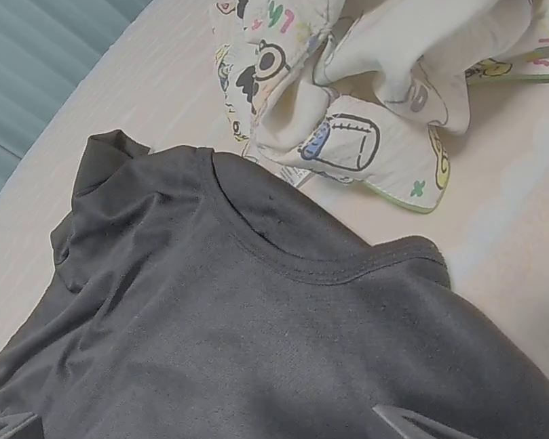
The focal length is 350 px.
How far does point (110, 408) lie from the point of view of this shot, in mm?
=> Estimated at 179 millimetres.
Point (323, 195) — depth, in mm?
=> The camera is 194 millimetres from point (323, 195).
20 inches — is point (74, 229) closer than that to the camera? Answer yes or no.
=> yes
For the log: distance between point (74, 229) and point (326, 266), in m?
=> About 0.25 metres apart.
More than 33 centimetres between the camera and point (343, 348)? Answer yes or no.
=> no
